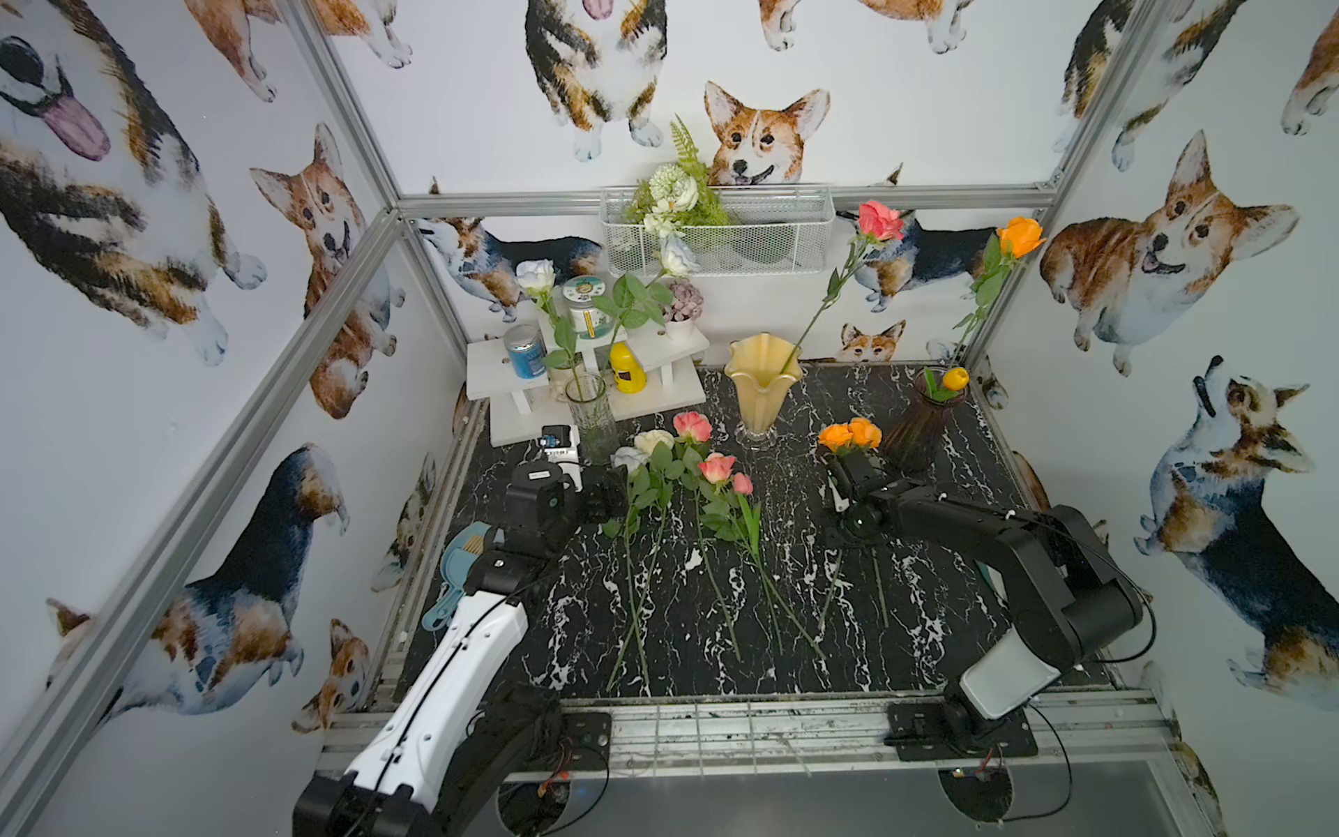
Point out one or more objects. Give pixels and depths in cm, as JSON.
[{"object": "small pink tulip", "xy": [744, 485], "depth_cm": 99.5}, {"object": "white tiered display shelf", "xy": [520, 406], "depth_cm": 112.4}, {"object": "yellow fluted glass vase", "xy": [763, 368], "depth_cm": 101.8}, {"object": "dark purple ribbed vase", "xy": [943, 388], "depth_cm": 81.4}, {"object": "white green lidded jar", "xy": [588, 321], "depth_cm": 93.5}, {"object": "green white artificial bouquet", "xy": [680, 198], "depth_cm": 79.0}]
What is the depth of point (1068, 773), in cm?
71.5
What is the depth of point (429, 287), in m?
1.06
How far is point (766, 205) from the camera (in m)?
0.94
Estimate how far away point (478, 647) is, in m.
0.49
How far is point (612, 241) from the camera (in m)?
0.90
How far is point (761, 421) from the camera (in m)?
1.03
